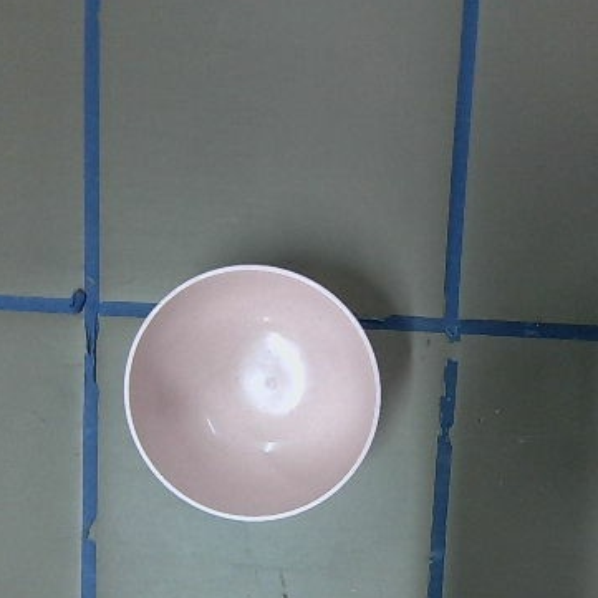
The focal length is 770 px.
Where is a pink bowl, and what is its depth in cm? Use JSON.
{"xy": [252, 375], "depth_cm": 50.6}
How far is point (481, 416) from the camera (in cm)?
51.0
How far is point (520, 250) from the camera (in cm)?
49.7
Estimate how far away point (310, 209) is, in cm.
49.8
